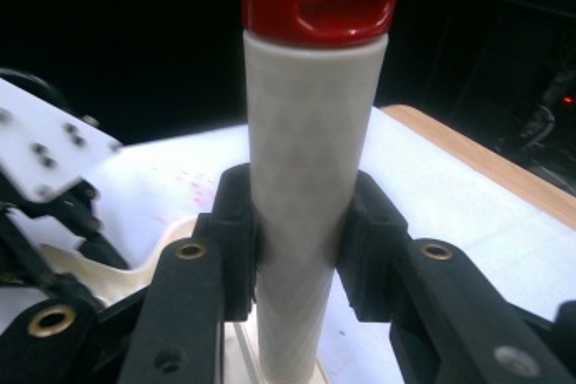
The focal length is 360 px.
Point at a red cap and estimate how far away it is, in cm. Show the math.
Position in the image: (342, 19)
Endpoints: (243, 16), (392, 16)
Span in the image = 392 - 243 = 149 px
Real span ≈ 2.6 cm
Distance = focal length · real span / span in the image = 360 · 2.6 / 149 = 6.3 cm
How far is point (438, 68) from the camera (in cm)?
127.7
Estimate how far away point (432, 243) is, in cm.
7.4
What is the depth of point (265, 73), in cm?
6.5
